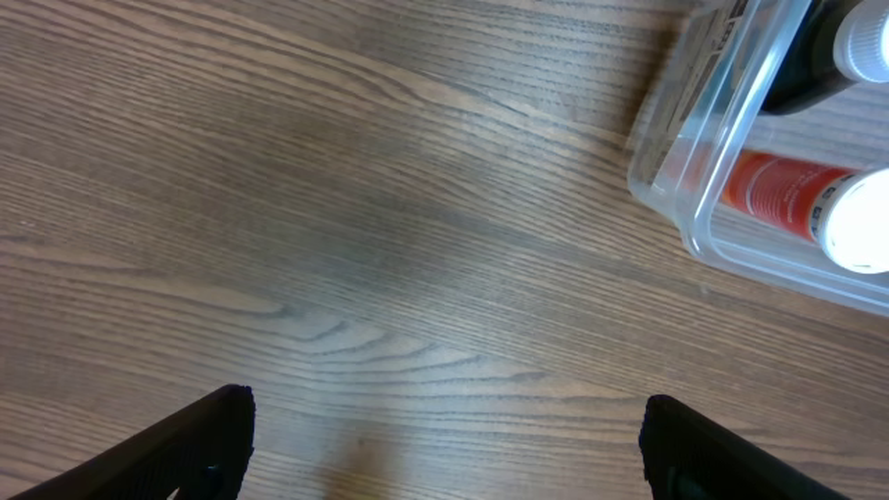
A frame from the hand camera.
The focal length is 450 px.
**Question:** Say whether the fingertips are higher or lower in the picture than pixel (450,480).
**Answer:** higher

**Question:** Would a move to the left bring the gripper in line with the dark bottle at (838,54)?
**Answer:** no

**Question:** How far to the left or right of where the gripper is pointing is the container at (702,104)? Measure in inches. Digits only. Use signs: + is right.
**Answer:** +4.5

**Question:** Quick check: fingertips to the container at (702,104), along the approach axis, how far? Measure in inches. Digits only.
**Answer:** 5.4

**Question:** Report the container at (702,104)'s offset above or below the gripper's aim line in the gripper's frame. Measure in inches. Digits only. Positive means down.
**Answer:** -1.7

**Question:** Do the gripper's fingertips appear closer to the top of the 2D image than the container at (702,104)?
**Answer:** no

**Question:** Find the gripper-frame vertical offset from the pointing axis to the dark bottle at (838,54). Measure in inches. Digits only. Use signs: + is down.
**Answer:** -2.6

